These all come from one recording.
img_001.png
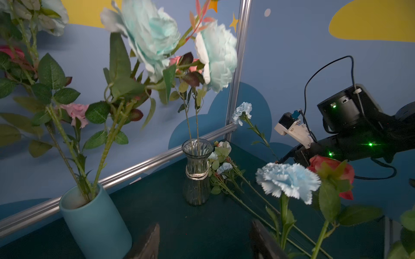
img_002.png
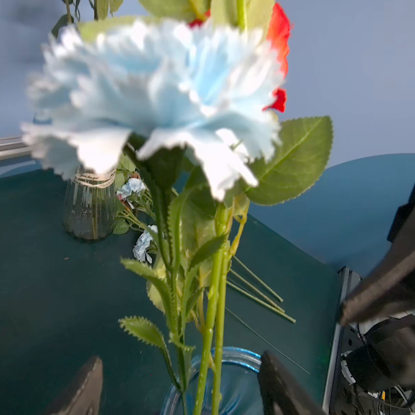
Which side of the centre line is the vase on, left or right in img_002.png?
left
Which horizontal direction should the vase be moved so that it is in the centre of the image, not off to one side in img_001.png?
right
